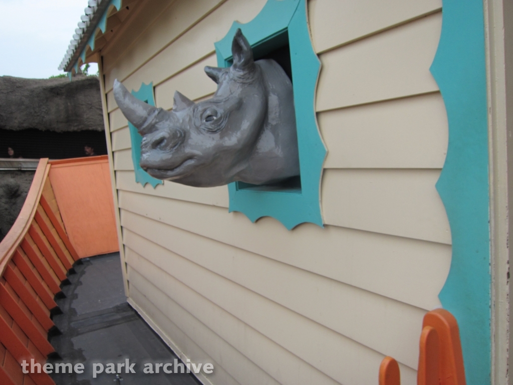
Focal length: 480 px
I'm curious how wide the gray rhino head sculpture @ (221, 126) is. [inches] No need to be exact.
It's about 18 in across.
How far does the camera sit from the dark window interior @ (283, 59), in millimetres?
2363 mm.
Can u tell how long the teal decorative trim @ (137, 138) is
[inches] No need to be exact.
Approximately 33 in.
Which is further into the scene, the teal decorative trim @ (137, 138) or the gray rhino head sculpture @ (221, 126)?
The teal decorative trim sits farther back.
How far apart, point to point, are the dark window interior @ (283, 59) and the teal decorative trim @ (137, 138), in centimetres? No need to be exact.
Just about 196 cm.
